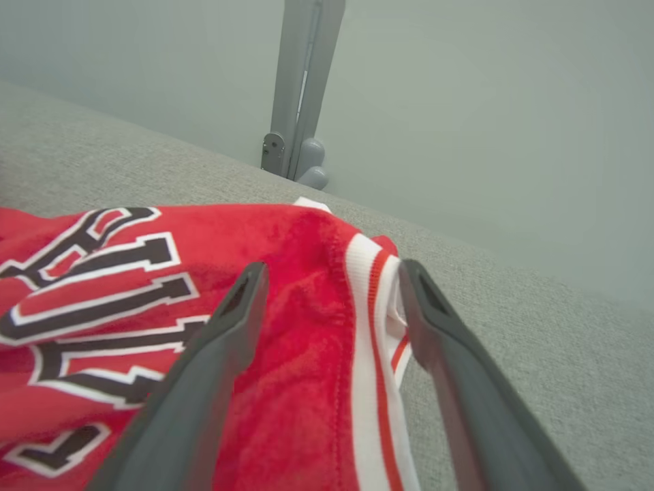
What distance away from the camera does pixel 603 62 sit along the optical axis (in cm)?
38.4

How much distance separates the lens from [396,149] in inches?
20.70

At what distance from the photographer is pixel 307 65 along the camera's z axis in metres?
0.471

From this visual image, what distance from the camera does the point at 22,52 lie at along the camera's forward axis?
546 millimetres

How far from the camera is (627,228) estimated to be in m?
0.514

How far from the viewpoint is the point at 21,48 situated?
540 mm

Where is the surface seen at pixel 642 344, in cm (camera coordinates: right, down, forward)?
(23.5, 7.3, 24.6)

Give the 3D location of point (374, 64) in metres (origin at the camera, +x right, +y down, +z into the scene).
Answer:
(0.064, -0.243, 0.450)

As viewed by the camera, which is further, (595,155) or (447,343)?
(595,155)

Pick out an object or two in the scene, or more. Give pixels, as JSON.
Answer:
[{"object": "jersey", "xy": [295, 327]}]

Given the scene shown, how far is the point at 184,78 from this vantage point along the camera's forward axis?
0.512 meters

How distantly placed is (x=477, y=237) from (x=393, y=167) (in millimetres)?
198

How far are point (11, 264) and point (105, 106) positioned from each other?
0.576 meters

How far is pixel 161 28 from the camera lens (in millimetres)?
469

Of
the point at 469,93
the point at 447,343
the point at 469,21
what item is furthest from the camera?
the point at 469,93

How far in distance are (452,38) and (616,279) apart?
1.648 feet

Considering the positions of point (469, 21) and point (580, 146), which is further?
point (580, 146)

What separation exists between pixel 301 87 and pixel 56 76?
44.6 centimetres
